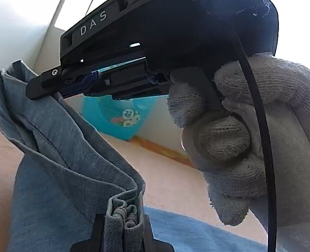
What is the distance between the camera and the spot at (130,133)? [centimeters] 56.2 centimeters
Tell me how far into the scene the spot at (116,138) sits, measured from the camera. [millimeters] 549 millimeters
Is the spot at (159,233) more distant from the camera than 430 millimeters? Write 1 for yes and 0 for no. 0
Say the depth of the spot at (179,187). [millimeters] 450 millimeters
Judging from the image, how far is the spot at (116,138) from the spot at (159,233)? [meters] 0.295 meters
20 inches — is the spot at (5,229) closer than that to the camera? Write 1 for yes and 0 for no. 1
